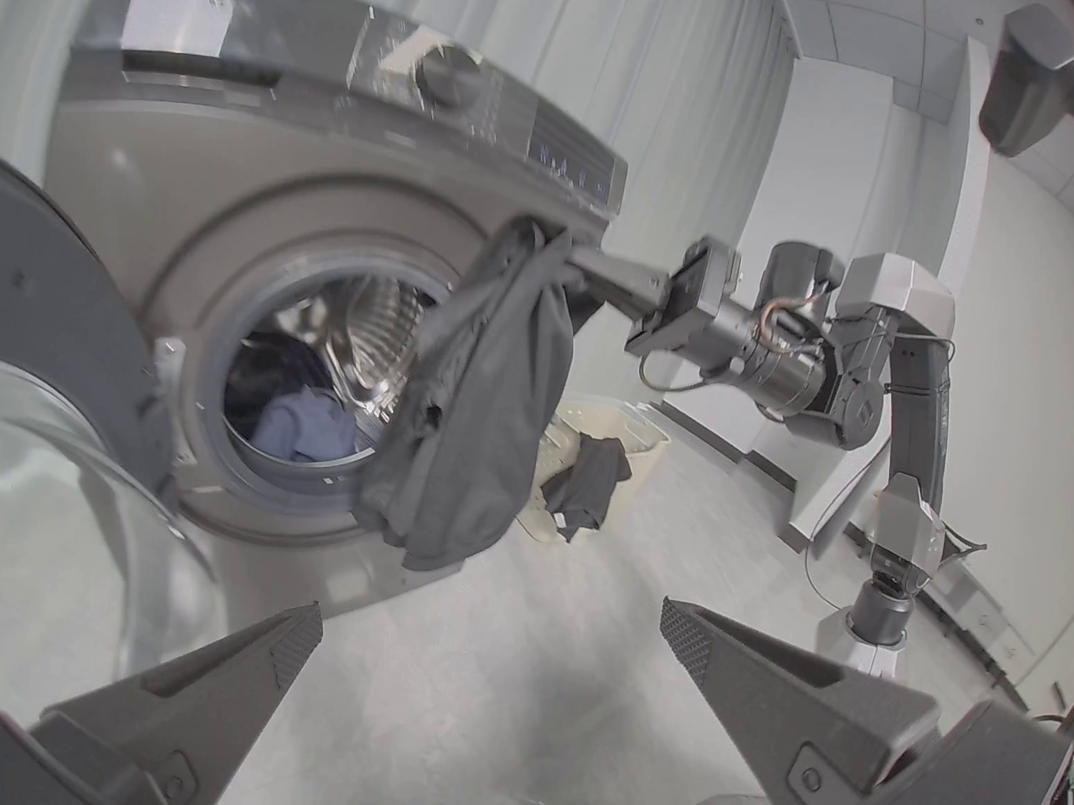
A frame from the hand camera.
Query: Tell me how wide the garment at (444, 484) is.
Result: 4.1 inches
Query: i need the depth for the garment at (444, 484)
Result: 10.0 inches
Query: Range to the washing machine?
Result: 8.5 inches
